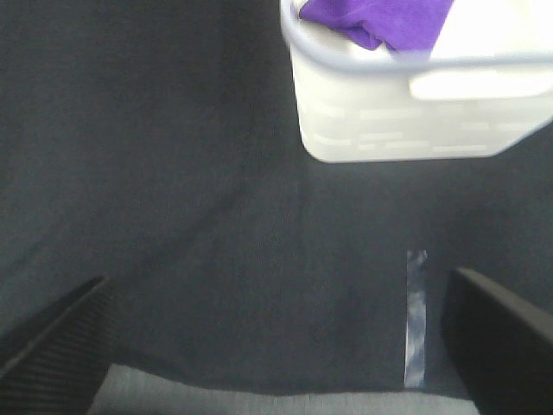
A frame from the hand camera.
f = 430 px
Q1. What's the distance from my viewpoint to point (362,194)? Round it.
A1. around 0.45 m

Q2. In this picture, how far from the camera is the purple folded towel @ (376,19)? Round it.
A2. around 0.47 m

Q3. When you look at this picture and think about how far things are from the camera, which would you say is nearer, point (205,266) or point (33,31)?
A3. point (205,266)

Q4. Along the viewing direction, how far away is point (483,14)? Round it.
A4. around 0.49 m

Q5. how far between point (333,161) and the purple folded towel @ (376,19)
Round it.
A5. around 0.16 m

Q6. What's the camera's distance to point (34,111)? Round it.
A6. around 0.48 m

Q7. Checking: how far is point (333,161) from my camera right now? Round it.
A7. around 0.45 m

Q8. From the camera, how far is point (141,61)? Round it.
A8. around 0.49 m

